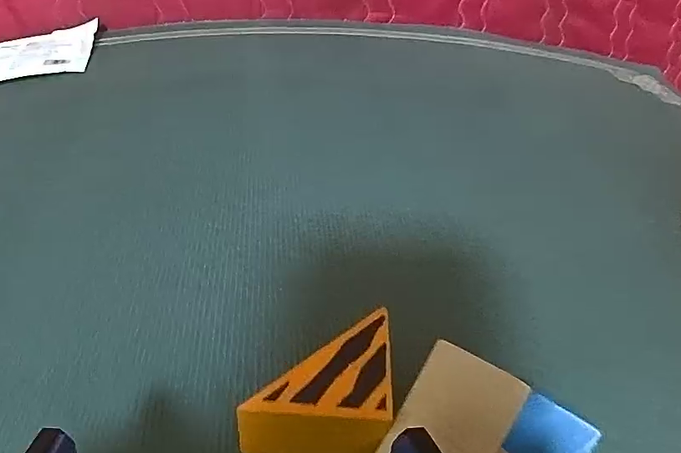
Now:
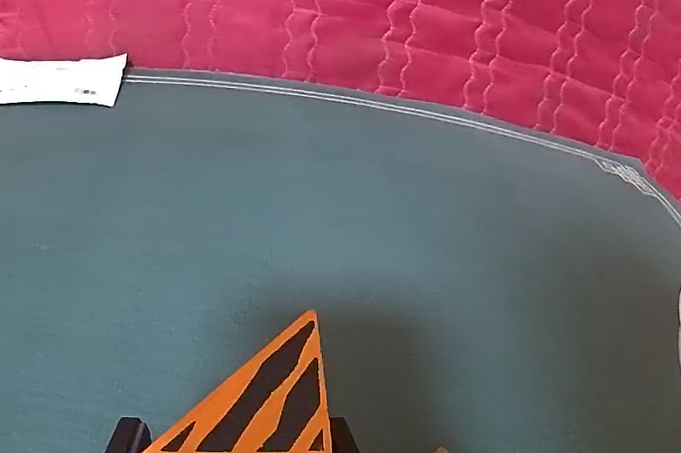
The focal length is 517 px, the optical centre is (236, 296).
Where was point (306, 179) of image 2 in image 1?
[287, 115]
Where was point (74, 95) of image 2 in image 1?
[45, 67]
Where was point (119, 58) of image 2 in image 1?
[90, 24]
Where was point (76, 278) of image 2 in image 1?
[37, 251]
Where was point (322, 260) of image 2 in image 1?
[304, 198]
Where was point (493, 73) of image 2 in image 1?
out of view
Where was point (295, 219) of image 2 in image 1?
[275, 158]
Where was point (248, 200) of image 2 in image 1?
[222, 144]
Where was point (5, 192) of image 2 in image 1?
out of view
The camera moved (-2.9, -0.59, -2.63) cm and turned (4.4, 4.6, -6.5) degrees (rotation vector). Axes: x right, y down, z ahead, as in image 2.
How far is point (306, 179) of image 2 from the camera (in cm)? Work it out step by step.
In image 1: (287, 115)
Lens distortion: too large to triangulate
Estimated depth: about 33.7 cm
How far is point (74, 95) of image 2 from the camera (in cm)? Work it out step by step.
In image 1: (45, 67)
Lens distortion: too large to triangulate
Estimated depth: about 40.2 cm
